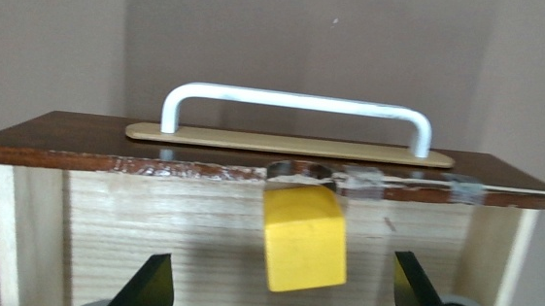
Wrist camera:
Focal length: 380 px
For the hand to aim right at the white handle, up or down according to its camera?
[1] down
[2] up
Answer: [2]
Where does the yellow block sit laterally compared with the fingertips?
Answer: right 0.4 inches
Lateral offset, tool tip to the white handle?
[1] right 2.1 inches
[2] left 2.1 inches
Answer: [2]
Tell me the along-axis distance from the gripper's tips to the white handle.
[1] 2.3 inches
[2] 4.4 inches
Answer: [1]
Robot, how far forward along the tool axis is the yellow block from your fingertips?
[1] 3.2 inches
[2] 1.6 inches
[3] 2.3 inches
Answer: [3]
